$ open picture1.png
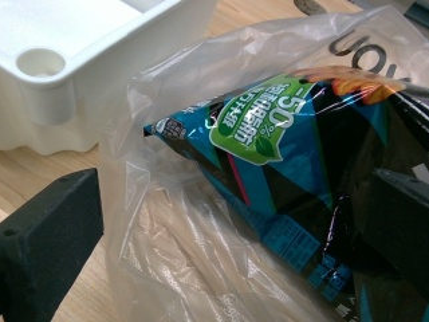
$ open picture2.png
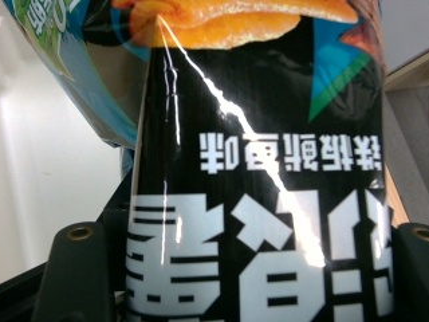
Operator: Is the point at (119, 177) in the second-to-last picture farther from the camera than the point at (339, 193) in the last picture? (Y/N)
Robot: Y.
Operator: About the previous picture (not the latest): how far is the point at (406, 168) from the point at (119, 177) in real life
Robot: Approximately 12.0 cm.
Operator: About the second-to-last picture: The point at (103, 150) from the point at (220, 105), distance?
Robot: Approximately 7.1 cm.
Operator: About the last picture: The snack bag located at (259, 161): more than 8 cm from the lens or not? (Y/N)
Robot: N.
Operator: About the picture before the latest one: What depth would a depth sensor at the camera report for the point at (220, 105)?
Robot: Approximately 14.7 cm.
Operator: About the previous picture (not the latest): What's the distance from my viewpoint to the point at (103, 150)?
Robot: Approximately 16.3 cm.
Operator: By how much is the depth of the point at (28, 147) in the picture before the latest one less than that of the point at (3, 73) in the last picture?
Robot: 8.3 cm.
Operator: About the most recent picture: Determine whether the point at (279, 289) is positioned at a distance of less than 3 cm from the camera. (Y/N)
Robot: N.
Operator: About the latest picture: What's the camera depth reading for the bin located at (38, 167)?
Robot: Approximately 24.8 cm.
